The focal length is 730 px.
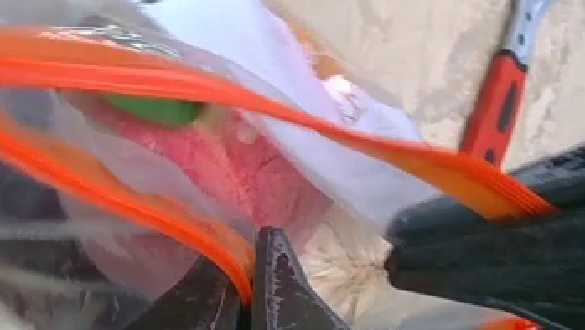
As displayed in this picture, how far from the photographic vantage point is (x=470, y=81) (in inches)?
19.63

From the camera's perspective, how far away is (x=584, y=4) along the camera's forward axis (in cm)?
58.8

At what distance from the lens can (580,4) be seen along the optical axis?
1.921ft

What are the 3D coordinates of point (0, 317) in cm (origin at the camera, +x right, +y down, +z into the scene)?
(-12.4, 6.4, 31.0)

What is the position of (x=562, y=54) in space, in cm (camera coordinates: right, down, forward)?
(21.4, -8.8, 56.9)

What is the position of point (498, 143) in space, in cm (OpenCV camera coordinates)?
(14.1, -1.6, 49.6)

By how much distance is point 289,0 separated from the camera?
40.1 cm

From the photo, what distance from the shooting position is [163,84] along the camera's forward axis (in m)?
0.138

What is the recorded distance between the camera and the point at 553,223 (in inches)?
5.14

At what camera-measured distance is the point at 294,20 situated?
404 millimetres

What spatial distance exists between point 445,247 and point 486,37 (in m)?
0.400

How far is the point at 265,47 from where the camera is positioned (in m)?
0.170

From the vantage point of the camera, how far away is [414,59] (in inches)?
18.30
